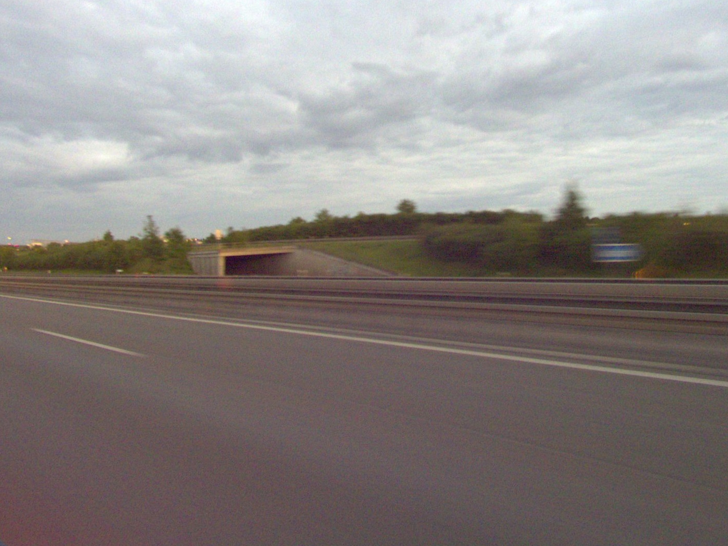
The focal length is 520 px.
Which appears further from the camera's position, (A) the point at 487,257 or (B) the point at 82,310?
(A) the point at 487,257

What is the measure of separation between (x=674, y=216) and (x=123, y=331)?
161ft

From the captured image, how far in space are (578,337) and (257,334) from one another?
7.16m

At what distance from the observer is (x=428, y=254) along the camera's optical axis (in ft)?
230

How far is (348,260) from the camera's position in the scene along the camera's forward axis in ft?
256

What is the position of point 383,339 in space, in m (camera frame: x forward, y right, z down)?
(10.95, 0.42, 1.36)

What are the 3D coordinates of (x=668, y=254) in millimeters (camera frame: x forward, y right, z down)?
(41717, 25085, -1430)

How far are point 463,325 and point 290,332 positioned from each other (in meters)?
4.25

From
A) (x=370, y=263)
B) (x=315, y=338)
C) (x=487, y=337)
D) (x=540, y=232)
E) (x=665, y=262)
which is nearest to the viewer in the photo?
(x=487, y=337)

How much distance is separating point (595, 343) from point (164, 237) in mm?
79086

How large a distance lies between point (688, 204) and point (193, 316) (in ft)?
144

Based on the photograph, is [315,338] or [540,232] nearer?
[315,338]

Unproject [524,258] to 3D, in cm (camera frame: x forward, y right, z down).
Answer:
(5245, 1650, -145)

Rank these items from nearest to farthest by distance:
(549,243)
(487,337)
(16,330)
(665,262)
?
(487,337), (16,330), (665,262), (549,243)

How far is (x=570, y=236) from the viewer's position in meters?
52.0

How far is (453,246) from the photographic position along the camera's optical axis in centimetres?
6248

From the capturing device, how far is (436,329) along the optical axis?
11691 millimetres

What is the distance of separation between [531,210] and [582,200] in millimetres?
25168

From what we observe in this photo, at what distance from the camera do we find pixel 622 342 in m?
8.88

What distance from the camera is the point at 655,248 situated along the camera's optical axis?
4159 cm

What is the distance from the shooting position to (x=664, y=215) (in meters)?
45.3

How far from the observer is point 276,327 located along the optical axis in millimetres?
13637

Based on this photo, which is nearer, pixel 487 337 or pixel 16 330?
pixel 487 337
